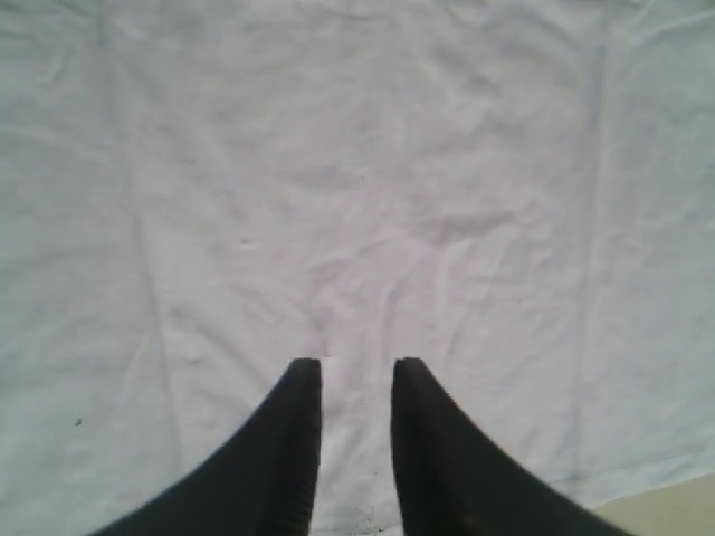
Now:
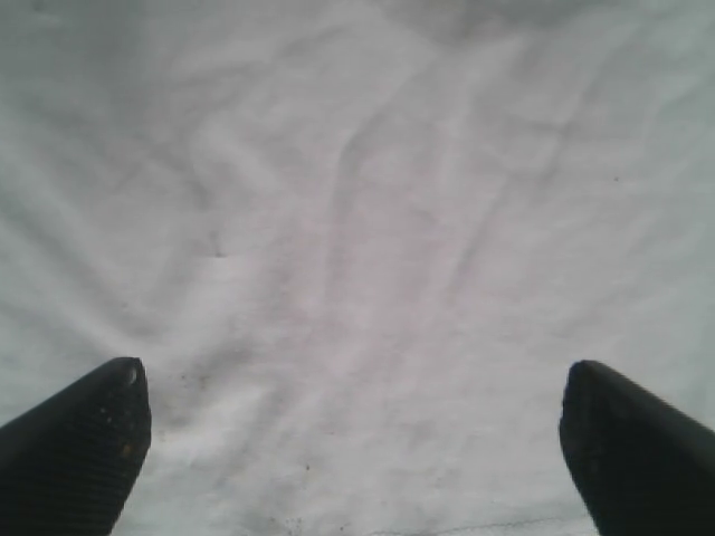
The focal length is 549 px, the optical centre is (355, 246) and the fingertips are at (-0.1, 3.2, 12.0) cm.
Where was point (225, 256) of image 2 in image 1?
[330, 356]
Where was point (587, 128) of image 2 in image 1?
[503, 277]
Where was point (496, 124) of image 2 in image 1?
[460, 279]
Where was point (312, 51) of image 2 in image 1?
[372, 251]
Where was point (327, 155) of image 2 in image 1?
[380, 300]
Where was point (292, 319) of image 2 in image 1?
[364, 388]
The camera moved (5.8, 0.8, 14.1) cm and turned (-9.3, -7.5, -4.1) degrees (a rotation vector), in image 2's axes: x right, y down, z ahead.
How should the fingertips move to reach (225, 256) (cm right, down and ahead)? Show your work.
Match in image 1: (330, 356)
Lens distortion: small
With the camera's turn undone = (330, 356) rotated by (9.3, 7.5, 4.1) degrees = (397, 266)
Disparity in x = 397 - 225 = 172 px
Pixels from centre = 397 - 355 = 42 px
Depth = (focal length * move right - pixels from centre * move ahead) / disparity = (549 * 5.8 - 42 * 14.1) / 172 = (3184.2 - 592.2) / 172 = 2592 / 172 = 15.1 cm
Right of the camera = (x - centre x) * depth / focal length = (225 - 355) * 15.1 / 549 = -3.6 cm
Down from the camera = (y - centre y) * depth / focal length = (256 - 246) * 15.1 / 549 = 0.3 cm
Offset = (right, down, depth) - fingertips = (-3.6, 0.3, 15.1) - (-0.1, 3.2, 12.0) = (-3.5, -2.9, 3.1) cm
Between the fingers? no
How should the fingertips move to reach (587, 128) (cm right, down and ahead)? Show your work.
Match in image 1: (503, 277)
Lens distortion: small
With the camera's turn undone = (503, 277) rotated by (9.3, 7.5, 4.1) degrees = (584, 201)
Disparity in y = 201 - 128 = 73 px
Pixels from centre = 201 - 246 = -45 px
Depth = (focal length * move down - pixels from centre * move ahead) / disparity = (549 * 0.8 - (-45) * 14.1) / 73 = (439.2 - (-634.5)) / 73 = 1073.7 / 73 = 14.7 cm
Right of the camera = (x - centre x) * depth / focal length = (587 - 355) * 14.7 / 549 = 6.2 cm
Down from the camera = (y - centre y) * depth / focal length = (128 - 246) * 14.7 / 549 = -3.2 cm
Offset = (right, down, depth) - fingertips = (6.2, -3.2, 14.7) - (-0.1, 3.2, 12.0) = (6.3, -6.4, 2.7) cm
Between the fingers? no
